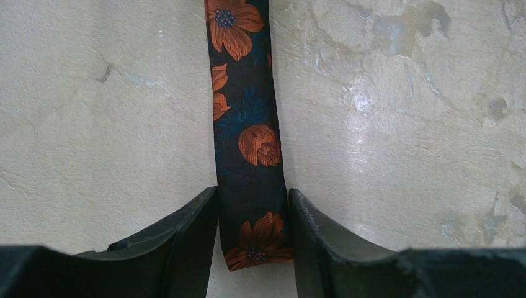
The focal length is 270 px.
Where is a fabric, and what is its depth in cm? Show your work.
Location: (256, 243)
Edges: (214, 136), (278, 129)
Apparent size = sqrt((278 - 214)^2 + (136 - 129)^2) = 64 px
Real size: about 3.4 cm
Depth = focal length * real size / apparent size = 270 * 3.4 / 64 = 14.3 cm
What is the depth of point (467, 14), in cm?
15.9
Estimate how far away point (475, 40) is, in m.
0.158
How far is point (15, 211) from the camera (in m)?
0.153
